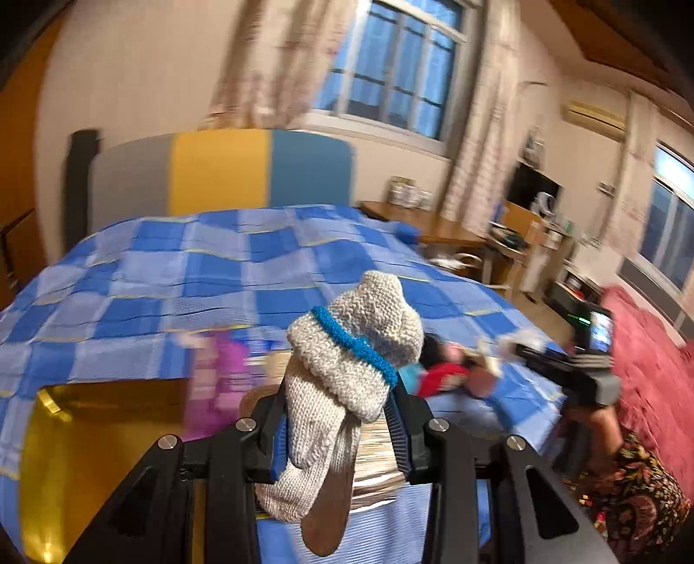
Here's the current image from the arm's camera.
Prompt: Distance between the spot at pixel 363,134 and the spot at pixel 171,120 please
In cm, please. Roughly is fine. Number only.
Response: 99

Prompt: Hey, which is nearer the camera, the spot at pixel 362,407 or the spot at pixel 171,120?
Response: spot at pixel 362,407

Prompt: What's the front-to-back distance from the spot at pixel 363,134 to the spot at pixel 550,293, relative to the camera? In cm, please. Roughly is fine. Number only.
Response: 88

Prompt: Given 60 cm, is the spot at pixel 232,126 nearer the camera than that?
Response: No

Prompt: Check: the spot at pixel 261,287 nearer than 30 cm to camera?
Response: No

